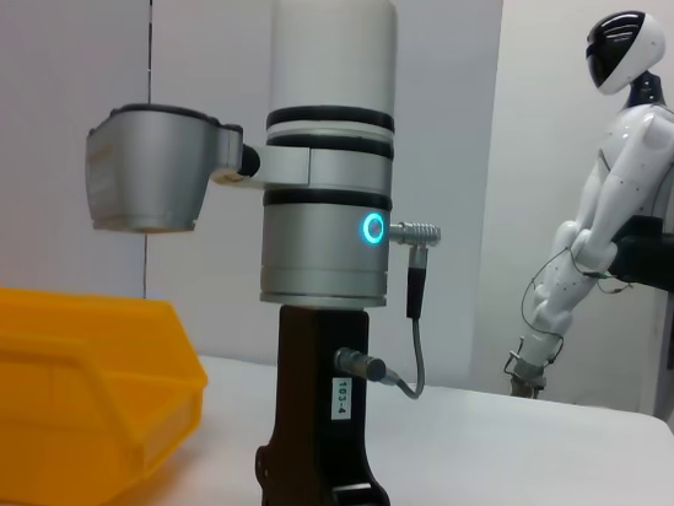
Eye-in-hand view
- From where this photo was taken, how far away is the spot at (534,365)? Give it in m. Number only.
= 2.016
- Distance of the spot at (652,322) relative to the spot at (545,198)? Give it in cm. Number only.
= 60.4
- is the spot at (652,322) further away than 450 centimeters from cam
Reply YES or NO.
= NO
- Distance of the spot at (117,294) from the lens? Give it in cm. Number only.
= 87.3
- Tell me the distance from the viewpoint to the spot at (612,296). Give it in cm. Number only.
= 245.3
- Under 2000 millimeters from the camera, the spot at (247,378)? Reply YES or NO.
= YES
